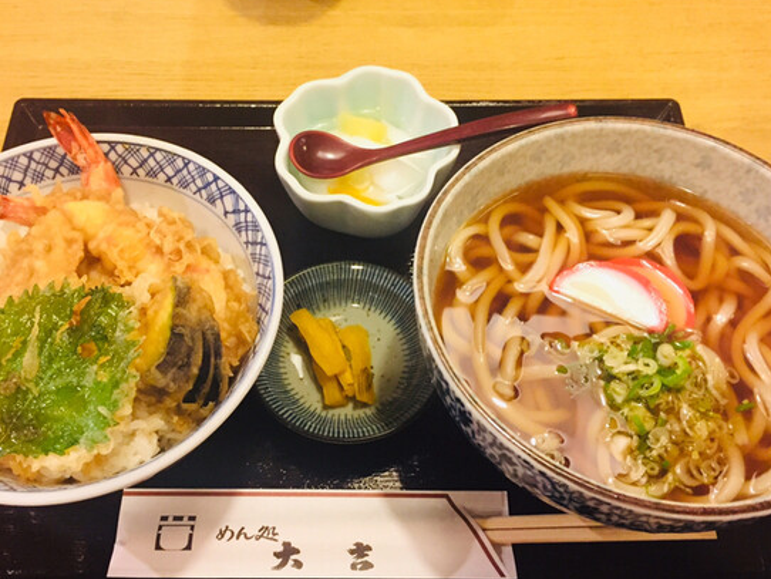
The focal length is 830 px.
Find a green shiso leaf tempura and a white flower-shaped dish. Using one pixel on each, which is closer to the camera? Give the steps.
Green shiso leaf tempura: pixel (50, 370), depth ≈ 28.5 cm
White flower-shaped dish: pixel (374, 104), depth ≈ 41.2 cm
Depths: 28.5 < 41.2
Closer: green shiso leaf tempura
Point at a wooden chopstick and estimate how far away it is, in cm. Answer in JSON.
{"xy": [569, 531], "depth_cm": 28.3}
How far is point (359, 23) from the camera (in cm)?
47.0
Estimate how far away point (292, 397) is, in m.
0.335
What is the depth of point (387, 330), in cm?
36.0
